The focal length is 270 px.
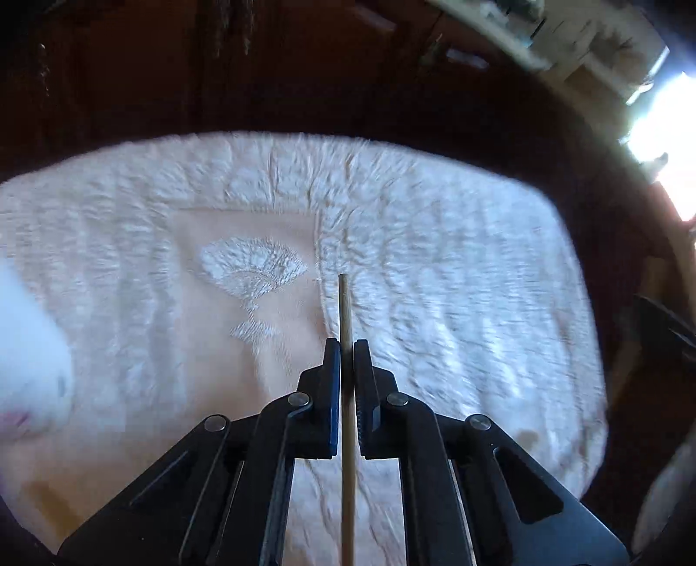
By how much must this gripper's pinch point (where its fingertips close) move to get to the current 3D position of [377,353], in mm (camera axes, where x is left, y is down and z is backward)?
(-23, 11, -46)

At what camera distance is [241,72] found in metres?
0.364

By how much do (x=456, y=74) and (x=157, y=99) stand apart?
0.680 metres

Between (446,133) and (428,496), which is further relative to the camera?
(446,133)

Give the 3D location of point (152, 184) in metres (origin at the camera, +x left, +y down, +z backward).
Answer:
(0.126, -0.066, -0.132)

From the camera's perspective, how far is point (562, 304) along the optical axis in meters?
0.260

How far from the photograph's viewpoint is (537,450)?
17.5 cm

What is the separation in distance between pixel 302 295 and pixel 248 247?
4.8cm

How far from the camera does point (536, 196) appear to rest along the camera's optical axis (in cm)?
29.3

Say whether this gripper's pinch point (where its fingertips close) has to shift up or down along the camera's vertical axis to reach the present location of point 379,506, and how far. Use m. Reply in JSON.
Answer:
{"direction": "down", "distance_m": 0.109}

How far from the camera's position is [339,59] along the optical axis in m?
0.407

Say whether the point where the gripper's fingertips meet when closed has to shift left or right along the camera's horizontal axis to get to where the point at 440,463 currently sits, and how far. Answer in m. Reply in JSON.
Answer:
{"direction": "right", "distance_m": 0.024}

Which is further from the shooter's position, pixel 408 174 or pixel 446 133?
pixel 446 133

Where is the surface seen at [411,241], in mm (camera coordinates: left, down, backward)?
(-53, -35, -208)

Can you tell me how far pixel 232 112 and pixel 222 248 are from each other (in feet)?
1.506

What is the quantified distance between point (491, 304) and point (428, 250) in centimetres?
8.6

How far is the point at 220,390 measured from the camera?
0.442ft

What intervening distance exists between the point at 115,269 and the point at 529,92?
0.958 m

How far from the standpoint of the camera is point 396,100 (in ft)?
1.760

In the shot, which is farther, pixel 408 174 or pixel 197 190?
pixel 408 174

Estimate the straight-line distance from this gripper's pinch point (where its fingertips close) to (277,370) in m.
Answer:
0.048

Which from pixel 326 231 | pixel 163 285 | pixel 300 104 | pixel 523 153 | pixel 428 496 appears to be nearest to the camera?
pixel 428 496

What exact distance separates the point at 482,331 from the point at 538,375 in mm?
93

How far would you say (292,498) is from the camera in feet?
0.388

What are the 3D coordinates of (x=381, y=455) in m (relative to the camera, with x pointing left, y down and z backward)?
(-0.011, 0.051, -0.069)

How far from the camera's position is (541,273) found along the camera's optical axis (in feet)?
0.877

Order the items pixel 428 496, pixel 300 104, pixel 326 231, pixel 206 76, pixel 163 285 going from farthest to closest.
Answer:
pixel 300 104 > pixel 206 76 > pixel 326 231 > pixel 163 285 > pixel 428 496
